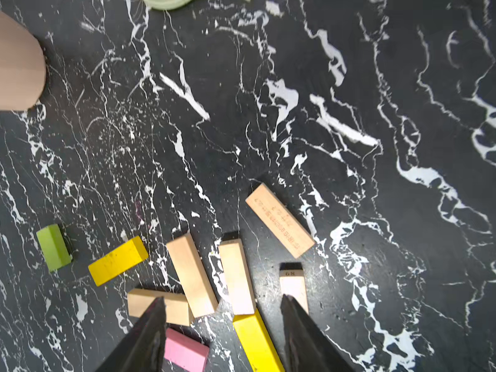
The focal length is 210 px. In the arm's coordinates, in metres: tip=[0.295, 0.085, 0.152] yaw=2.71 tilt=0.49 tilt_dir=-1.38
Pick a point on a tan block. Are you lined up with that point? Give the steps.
Tan block: at (264, 203)
Going straight down, the gripper lands at: (264, 228)
Offset right in the picture ≈ 0.000 m
Offset up in the picture ≈ 0.028 m
Picture right, in the arm's axes = (cos(yaw), sin(yaw)) = (cos(2.71), sin(2.71)) = (-0.908, 0.418)
Picture up, in the arm's axes = (-sin(yaw), cos(yaw)) = (-0.418, -0.908)
Move = offset right * picture right + offset up * picture up = 0.000 * (-0.908, 0.418) + 0.028 * (-0.418, -0.908) = (-0.012, -0.025) m
New position = tip + move = (0.295, 0.085) + (-0.012, -0.025) = (0.283, 0.060) m
Distance to move = sqrt((-0.012)^2 + (-0.025)^2) = 0.028 m
Lined up (within 0.02 m)? 0.028 >= 0.02, so no
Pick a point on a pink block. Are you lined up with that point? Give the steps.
Pink block: at (185, 352)
Going straight down, the gripper lands at: (264, 228)
Offset right in the picture ≈ -0.092 m
Offset up in the picture ≈ -0.149 m
Picture right, in the arm's axes = (cos(yaw), sin(yaw)) = (cos(2.71), sin(2.71)) = (-0.908, 0.418)
Picture up, in the arm's axes = (-sin(yaw), cos(yaw)) = (-0.418, -0.908)
Move = offset right * picture right + offset up * picture up = -0.092 * (-0.908, 0.418) + (-0.149) * (-0.418, -0.908) = (0.146, 0.097) m
New position = tip + move = (0.295, 0.085) + (0.146, 0.097) = (0.441, 0.182) m
Distance to move = sqrt(0.146^2 + 0.097^2) = 0.175 m
Lined up (within 0.02 m)? 0.175 >= 0.02, so no
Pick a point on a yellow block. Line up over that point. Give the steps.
Yellow block: at (130, 253)
Going straight down, the gripper lands at: (264, 228)
Offset right in the picture ≈ -0.169 m
Offset up in the picture ≈ -0.042 m
Picture right, in the arm's axes = (cos(yaw), sin(yaw)) = (cos(2.71), sin(2.71)) = (-0.908, 0.418)
Picture up, in the arm's axes = (-sin(yaw), cos(yaw)) = (-0.418, -0.908)
Move = offset right * picture right + offset up * picture up = -0.169 * (-0.908, 0.418) + (-0.042) * (-0.418, -0.908) = (0.171, -0.033) m
New position = tip + move = (0.295, 0.085) + (0.171, -0.033) = (0.466, 0.052) m
Distance to move = sqrt(0.171^2 + (-0.033)^2) = 0.174 m
Lined up before the move (within 0.02 m)? 0.174 >= 0.02, so no
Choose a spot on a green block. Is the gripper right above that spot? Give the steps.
Green block: at (53, 247)
Going straight down, the gripper lands at: (264, 228)
Offset right in the picture ≈ -0.307 m
Offset up in the picture ≈ -0.048 m
Picture right, in the arm's axes = (cos(yaw), sin(yaw)) = (cos(2.71), sin(2.71)) = (-0.908, 0.418)
Picture up, in the arm's axes = (-sin(yaw), cos(yaw)) = (-0.418, -0.908)
Move = offset right * picture right + offset up * picture up = -0.307 * (-0.908, 0.418) + (-0.048) * (-0.418, -0.908) = (0.299, -0.085) m
New position = tip + move = (0.295, 0.085) + (0.299, -0.085) = (0.594, 0.000) m
Distance to move = sqrt(0.299^2 + (-0.085)^2) = 0.311 m
Lined up (within 0.02 m)? 0.311 >= 0.02, so no
